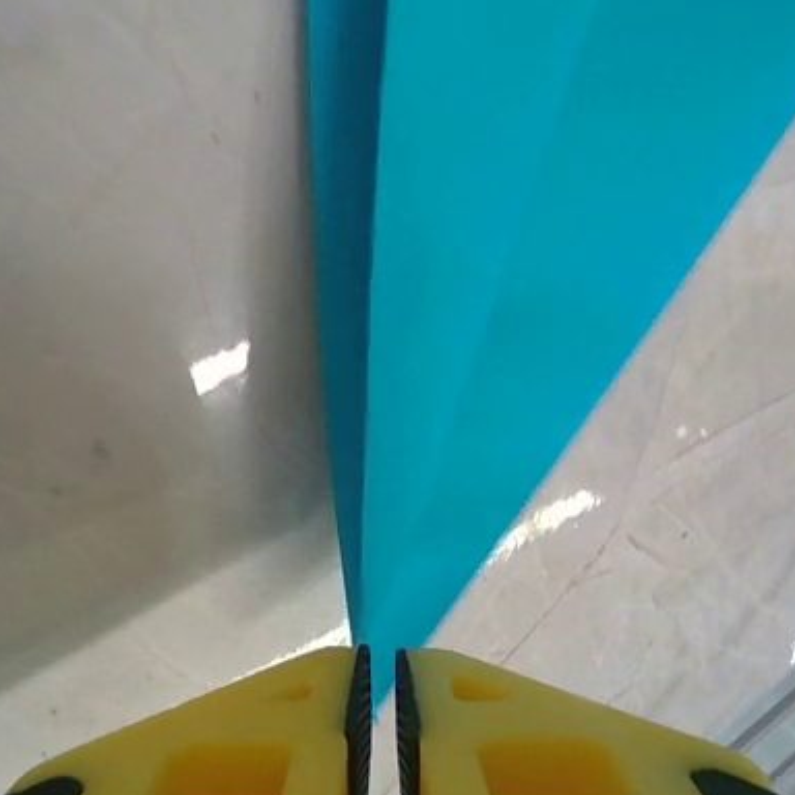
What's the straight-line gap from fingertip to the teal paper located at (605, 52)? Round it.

approx 4 in

